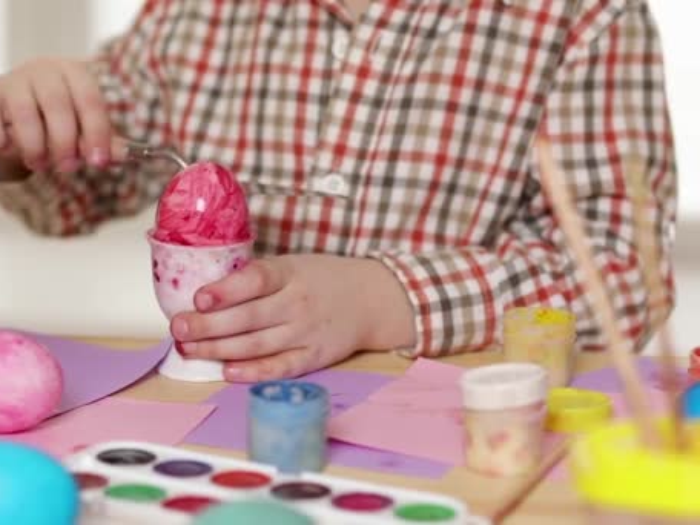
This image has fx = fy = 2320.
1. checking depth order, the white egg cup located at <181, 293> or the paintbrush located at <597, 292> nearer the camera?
the paintbrush
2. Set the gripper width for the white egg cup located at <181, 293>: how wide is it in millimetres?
45 millimetres
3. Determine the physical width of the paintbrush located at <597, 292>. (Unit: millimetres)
6 millimetres
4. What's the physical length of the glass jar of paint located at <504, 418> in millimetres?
48 millimetres
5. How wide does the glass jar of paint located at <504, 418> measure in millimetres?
34 millimetres
